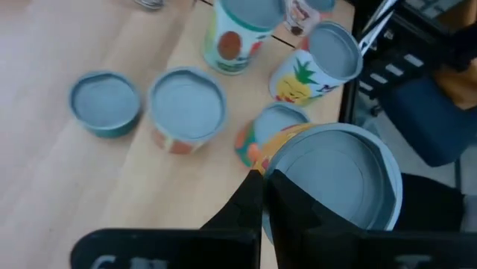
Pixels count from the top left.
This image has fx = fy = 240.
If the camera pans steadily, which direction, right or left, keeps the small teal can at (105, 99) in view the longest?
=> left
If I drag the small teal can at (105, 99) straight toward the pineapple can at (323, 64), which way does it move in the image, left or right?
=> right
